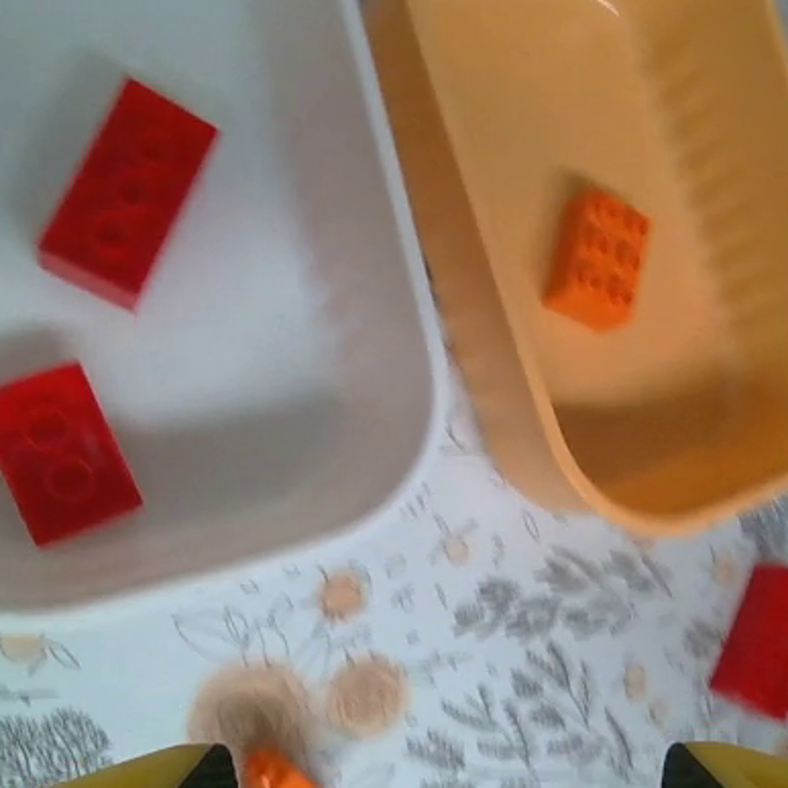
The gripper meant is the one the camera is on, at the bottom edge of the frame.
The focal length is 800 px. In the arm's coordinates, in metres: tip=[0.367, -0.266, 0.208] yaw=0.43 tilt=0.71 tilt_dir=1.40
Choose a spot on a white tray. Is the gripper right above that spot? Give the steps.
White tray: pixel (387, 459)
Going straight down, the gripper lands at: (200, 656)
Gap right in the picture: about 0.049 m
Gap up in the picture: about 0.061 m
Picture right, in the arm's axes = (cos(yaw), sin(yaw)) = (cos(0.43), sin(0.43)) = (0.909, 0.417)
Picture up, in the arm's axes = (-sin(yaw), cos(yaw)) = (-0.417, 0.909)
Move = gap right * picture right + gap up * picture up = 0.049 * (0.909, 0.417) + 0.061 * (-0.417, 0.909) = (0.019, 0.076) m
Target = tip + move = (0.367, -0.266) + (0.019, 0.076) = (0.386, -0.190) m
Length of the move = sqrt(0.019^2 + 0.076^2) = 0.078 m
Lined up (within 0.02 m)? 0.078 >= 0.02, so no
